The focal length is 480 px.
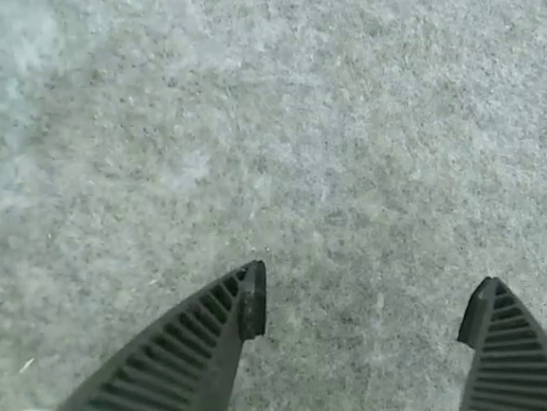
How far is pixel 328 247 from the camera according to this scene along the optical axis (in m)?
0.168

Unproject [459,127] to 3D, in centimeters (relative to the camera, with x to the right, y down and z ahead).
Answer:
(8.0, -3.3, 20.3)

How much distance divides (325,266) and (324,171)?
0.035 metres

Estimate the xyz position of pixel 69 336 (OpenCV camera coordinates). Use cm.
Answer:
(-5.7, 3.6, 13.6)

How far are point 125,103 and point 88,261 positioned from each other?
5.3 cm

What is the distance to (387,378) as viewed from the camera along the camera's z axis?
0.163 m

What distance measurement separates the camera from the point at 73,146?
150 mm

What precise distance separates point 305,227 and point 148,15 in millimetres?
94

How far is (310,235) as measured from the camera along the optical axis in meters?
0.167

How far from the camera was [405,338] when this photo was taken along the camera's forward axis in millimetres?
169

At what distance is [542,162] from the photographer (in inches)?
8.37

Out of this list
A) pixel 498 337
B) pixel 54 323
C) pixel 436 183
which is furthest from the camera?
pixel 436 183

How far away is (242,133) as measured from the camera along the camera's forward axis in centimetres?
16.9

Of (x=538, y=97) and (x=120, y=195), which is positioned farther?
(x=538, y=97)

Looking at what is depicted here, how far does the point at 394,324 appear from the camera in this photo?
16.9 cm

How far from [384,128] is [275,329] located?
90 millimetres

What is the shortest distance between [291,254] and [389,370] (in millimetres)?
51

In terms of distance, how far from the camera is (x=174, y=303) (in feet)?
0.482

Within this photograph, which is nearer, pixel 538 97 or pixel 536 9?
pixel 538 97

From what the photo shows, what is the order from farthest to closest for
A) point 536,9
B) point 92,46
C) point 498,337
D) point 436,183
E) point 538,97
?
point 536,9, point 538,97, point 436,183, point 92,46, point 498,337

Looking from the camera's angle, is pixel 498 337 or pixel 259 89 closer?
pixel 498 337

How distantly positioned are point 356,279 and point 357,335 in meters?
0.019

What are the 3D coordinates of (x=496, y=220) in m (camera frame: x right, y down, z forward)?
(0.091, 0.006, 0.195)
